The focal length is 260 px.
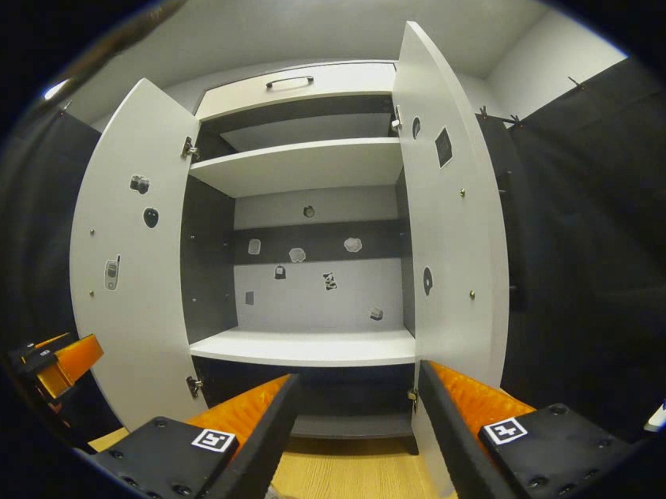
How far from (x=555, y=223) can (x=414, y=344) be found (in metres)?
0.866

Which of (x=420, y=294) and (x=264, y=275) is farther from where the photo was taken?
(x=264, y=275)

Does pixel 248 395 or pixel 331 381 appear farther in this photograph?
pixel 331 381

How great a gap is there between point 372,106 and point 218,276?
653 mm

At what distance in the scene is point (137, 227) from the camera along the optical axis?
357 millimetres

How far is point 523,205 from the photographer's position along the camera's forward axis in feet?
2.766

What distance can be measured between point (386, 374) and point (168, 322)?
644 mm

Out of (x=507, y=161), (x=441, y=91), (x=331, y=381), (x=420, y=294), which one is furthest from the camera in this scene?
(x=507, y=161)

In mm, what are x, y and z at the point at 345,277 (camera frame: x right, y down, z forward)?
(37, 93, 730)

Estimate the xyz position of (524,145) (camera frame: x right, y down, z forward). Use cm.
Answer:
(90.2, -59.3, 86.4)

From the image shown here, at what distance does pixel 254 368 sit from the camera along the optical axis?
71.5 cm

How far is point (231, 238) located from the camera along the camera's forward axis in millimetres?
755

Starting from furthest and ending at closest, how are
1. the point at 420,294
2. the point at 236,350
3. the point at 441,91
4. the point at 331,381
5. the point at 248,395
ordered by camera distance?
the point at 331,381, the point at 236,350, the point at 420,294, the point at 441,91, the point at 248,395

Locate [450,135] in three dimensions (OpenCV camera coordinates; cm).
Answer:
(11.7, -13.5, 21.4)

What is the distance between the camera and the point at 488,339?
0.163 m

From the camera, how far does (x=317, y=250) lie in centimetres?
74.7

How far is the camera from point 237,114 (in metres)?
0.517

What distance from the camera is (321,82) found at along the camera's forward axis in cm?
48.3

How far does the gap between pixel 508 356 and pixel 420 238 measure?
0.874 meters

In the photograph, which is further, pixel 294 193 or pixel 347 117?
pixel 294 193

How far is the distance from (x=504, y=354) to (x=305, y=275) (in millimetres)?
631

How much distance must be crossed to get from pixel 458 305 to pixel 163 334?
52.0 cm

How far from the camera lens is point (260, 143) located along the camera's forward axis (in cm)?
69.0
